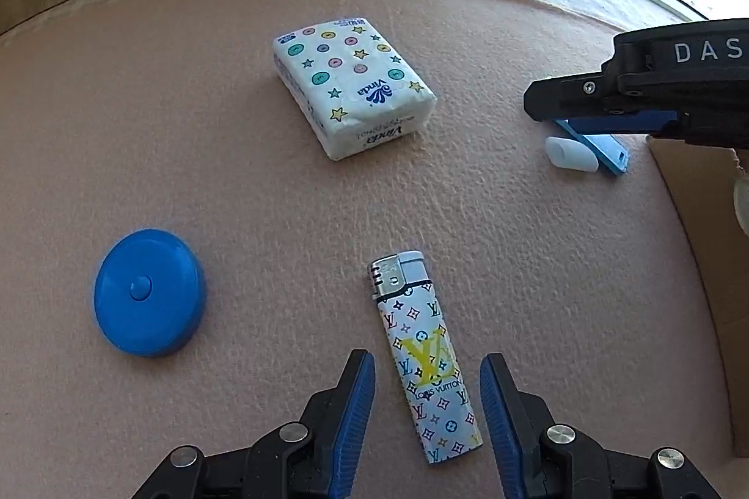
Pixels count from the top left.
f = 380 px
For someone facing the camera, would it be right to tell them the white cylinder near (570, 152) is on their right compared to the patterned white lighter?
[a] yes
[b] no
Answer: [b]
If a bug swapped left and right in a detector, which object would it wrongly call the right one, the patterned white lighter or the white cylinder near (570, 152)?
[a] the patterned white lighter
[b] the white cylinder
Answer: [a]
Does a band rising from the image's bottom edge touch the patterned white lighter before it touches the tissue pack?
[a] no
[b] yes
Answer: [b]
